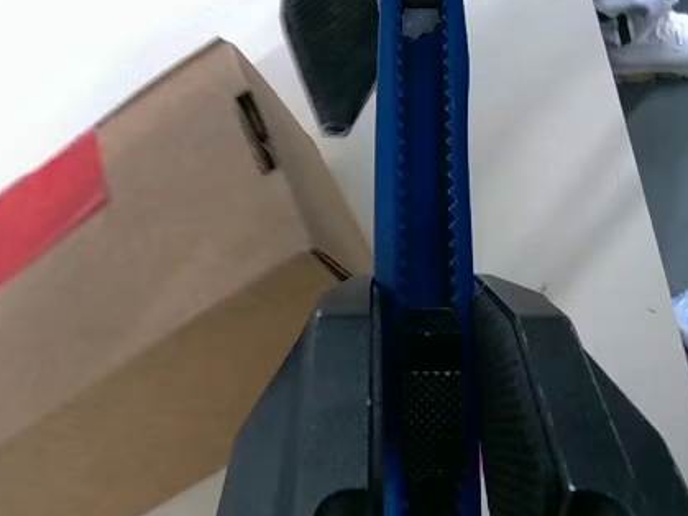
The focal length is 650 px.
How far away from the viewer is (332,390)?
0.066 m

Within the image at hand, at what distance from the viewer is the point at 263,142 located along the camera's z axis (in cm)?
17.0

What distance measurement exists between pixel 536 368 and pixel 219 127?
13.7 centimetres

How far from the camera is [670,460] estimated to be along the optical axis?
62mm

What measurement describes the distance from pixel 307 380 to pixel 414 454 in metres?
0.022

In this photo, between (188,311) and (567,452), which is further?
(188,311)

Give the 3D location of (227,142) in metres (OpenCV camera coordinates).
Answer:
(-0.031, -0.032, 0.178)

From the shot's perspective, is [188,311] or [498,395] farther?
[188,311]

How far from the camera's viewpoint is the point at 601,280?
0.581ft

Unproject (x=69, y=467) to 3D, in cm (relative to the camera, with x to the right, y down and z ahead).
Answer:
(-7.5, 5.7, 18.0)

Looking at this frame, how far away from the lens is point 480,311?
0.088m

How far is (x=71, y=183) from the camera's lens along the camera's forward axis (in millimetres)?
209

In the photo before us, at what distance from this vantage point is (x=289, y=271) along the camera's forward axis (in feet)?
0.486

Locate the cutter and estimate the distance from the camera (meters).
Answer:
(419, 189), 0.098 meters

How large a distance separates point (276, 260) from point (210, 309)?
0.020 meters

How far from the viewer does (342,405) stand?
0.211ft

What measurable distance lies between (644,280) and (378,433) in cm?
13.4

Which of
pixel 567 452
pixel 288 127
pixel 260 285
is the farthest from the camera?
pixel 288 127
